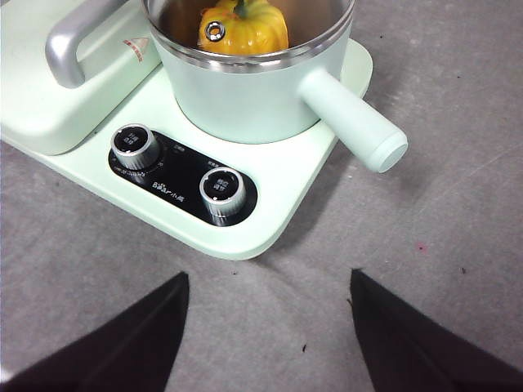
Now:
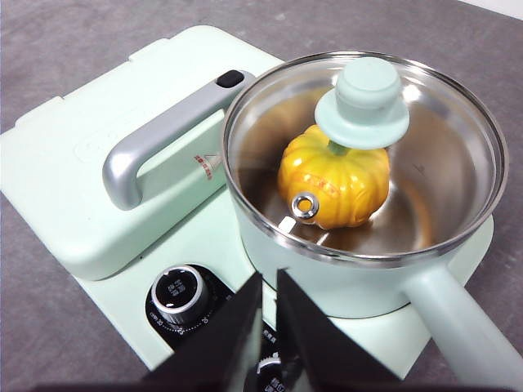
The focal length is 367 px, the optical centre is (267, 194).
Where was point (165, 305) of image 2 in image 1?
[124, 152]
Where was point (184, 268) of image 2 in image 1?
[134, 125]
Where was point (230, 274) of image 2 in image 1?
[173, 131]
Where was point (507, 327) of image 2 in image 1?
hidden
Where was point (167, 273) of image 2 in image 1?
[120, 131]
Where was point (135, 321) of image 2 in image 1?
[102, 175]
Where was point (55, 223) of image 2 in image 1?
[13, 109]
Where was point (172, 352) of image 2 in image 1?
[140, 189]
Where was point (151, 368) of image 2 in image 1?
[125, 202]
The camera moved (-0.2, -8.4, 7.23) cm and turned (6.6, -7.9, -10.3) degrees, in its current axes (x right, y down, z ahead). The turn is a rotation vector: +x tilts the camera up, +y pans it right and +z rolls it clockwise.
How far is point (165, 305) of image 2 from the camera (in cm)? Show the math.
Same point in image 1: (124, 152)
Lens distortion: small
With the camera's turn undone = (124, 152) rotated by (-6.6, 7.9, 10.3) degrees = (186, 176)
Shift in y = 176 - 305 = -129 px
Pixels from centre = 176 - 194 = -18 px
Depth = (focal length * move down - pixels from centre * move ahead) / shift = (367 * (-8.4) - (-18) * 7.23) / (-129) = (-3082.8 - (-130.14)) / (-129) = -2952.66 / (-129) = 22.9 cm
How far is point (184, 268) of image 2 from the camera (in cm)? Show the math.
Same point in image 1: (134, 125)
Lens distortion: small
With the camera's turn undone = (134, 125) rotated by (-6.6, 7.9, 10.3) degrees = (200, 153)
Shift in y = 153 - 268 = -115 px
Pixels from centre = 153 - 194 = -41 px
Depth = (focal length * move down - pixels from centre * move ahead) / shift = (367 * (-8.4) - (-41) * 7.23) / (-115) = (-3082.8 - (-296.43)) / (-115) = -2786.37 / (-115) = 24.2 cm
